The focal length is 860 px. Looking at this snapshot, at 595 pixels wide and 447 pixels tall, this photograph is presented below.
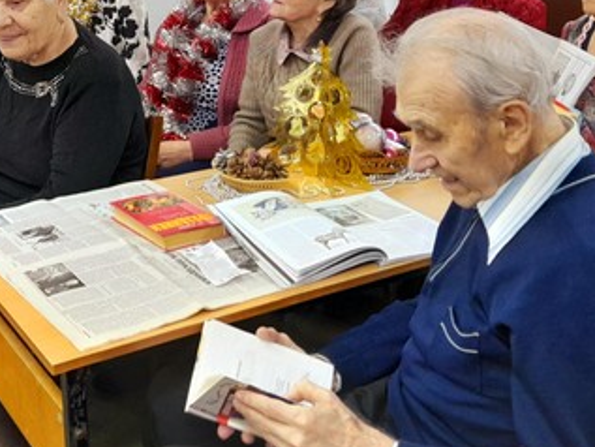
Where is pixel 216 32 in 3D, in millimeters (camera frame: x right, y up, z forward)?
(-265, 628, 2776)

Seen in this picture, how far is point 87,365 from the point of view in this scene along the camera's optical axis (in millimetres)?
1281

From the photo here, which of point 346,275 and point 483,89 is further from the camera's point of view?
point 346,275

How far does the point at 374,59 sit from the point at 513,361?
4.31ft

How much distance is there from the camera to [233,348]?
4.36ft

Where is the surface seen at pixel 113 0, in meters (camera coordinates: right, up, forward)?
(-0.68, 0.83, 3.08)

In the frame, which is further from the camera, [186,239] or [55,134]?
[55,134]

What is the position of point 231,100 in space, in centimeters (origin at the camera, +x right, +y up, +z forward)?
(-21, 39, 268)

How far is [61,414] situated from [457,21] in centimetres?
85

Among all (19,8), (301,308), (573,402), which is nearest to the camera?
(573,402)

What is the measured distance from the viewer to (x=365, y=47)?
2.26 meters

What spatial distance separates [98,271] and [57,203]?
35 centimetres

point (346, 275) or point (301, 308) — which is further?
point (301, 308)

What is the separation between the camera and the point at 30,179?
1.99 metres

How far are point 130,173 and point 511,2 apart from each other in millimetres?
1751

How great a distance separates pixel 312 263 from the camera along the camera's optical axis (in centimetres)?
148

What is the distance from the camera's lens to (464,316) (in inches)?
47.8

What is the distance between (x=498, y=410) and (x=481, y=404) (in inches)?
1.0

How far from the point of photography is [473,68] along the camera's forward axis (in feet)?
3.69

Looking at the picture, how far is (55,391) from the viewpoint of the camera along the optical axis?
1.37m

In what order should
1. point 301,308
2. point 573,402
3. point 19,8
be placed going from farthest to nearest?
1. point 301,308
2. point 19,8
3. point 573,402

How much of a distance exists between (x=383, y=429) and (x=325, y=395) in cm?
24

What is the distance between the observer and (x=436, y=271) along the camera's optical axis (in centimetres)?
138
